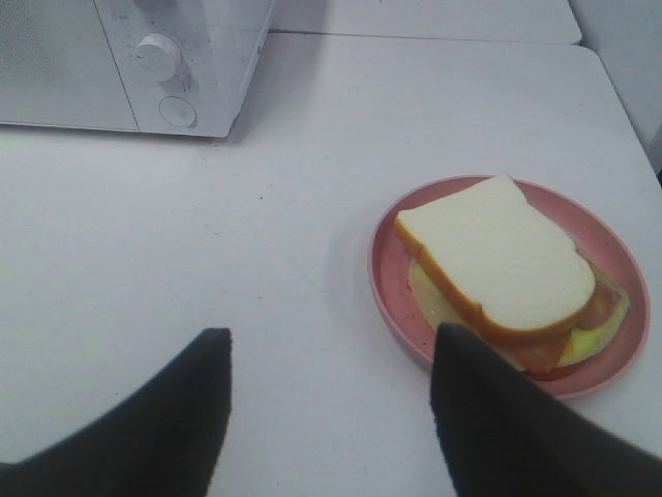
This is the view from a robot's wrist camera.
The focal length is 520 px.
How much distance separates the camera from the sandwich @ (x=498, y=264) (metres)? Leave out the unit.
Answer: 0.36
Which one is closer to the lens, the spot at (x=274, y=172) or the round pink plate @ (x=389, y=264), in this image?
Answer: round pink plate @ (x=389, y=264)
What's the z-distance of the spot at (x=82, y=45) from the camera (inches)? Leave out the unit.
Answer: 18
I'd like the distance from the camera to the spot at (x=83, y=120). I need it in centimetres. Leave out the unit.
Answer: 53
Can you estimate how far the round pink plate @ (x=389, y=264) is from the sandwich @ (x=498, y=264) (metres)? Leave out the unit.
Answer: 0.09
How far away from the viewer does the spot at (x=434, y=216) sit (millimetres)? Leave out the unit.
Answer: 398
